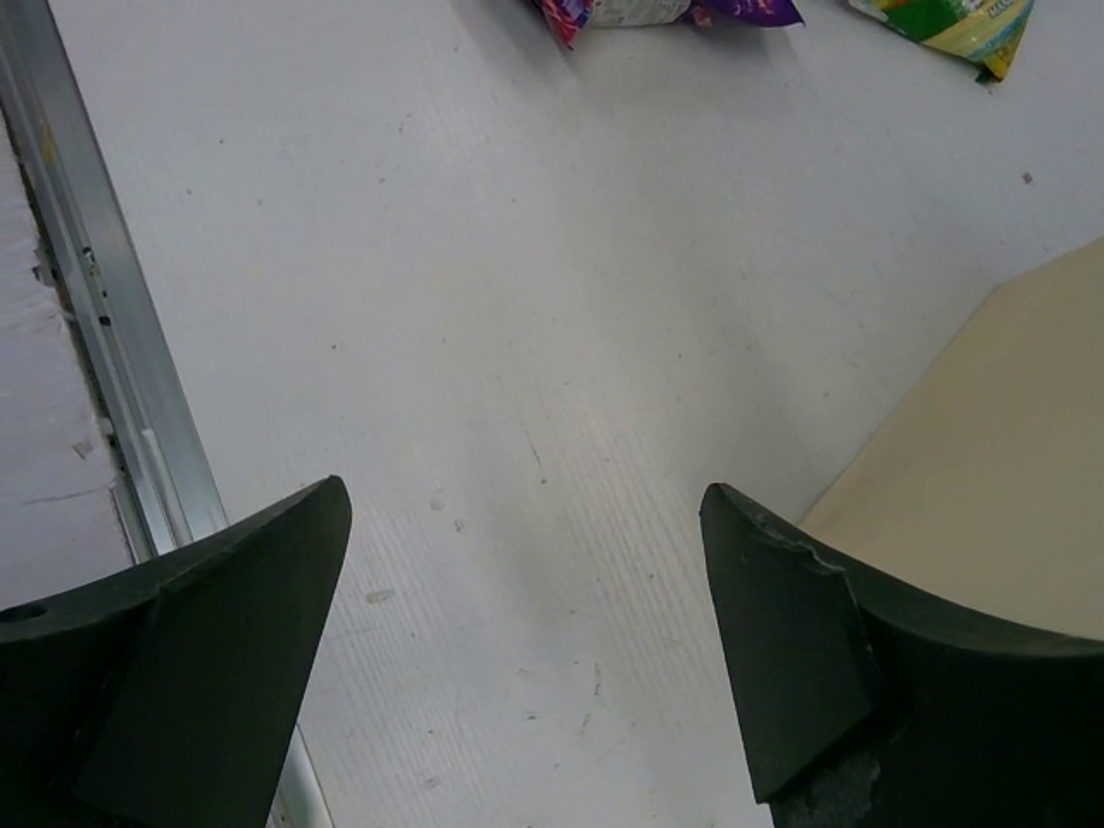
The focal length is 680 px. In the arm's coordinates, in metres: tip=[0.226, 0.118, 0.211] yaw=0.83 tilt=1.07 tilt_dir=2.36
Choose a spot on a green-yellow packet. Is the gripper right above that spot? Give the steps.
Green-yellow packet: at (975, 30)
Going straight down, the gripper lands at: (509, 525)
Error right in the picture ≈ 0.254 m
Error up in the picture ≈ 0.277 m
Picture right, in the arm's axes = (cos(yaw), sin(yaw)) = (cos(0.83), sin(0.83)) = (0.675, 0.738)
Picture up, in the arm's axes = (-sin(yaw), cos(yaw)) = (-0.738, 0.675)
Move = error right × picture right + error up × picture up = 0.254 × (0.675, 0.738) + 0.277 × (-0.738, 0.675) = (-0.033, 0.374) m
Target = tip + move = (0.226, 0.118) + (-0.033, 0.374) = (0.193, 0.492) m
Length of the move = √((-0.033)² + 0.374²) = 0.375 m
Lined up (within 0.02 m)? 0.375 ≥ 0.02, so no
